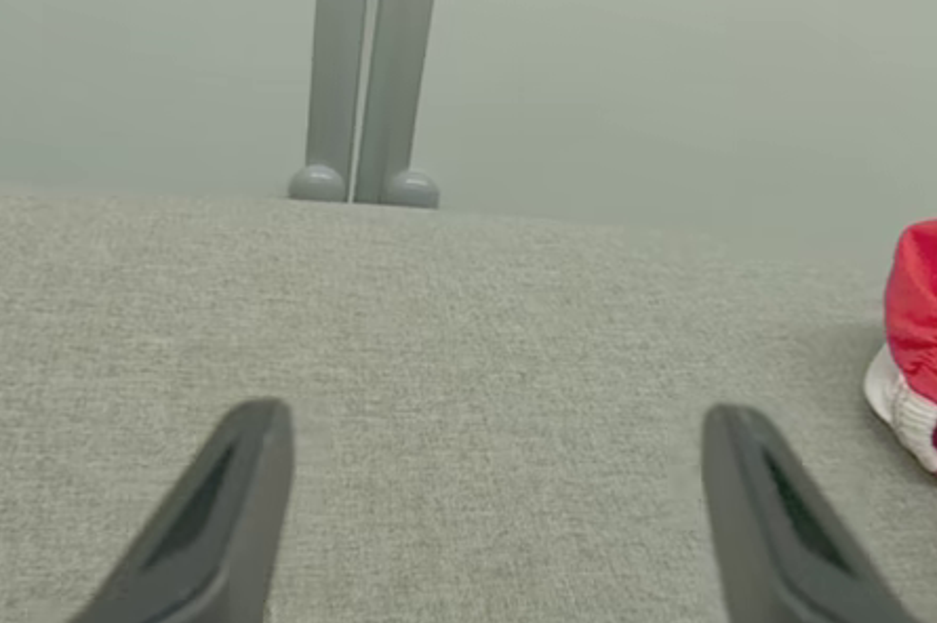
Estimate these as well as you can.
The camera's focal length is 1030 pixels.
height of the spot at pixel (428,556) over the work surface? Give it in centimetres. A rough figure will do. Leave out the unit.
0
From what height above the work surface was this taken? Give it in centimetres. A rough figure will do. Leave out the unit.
18
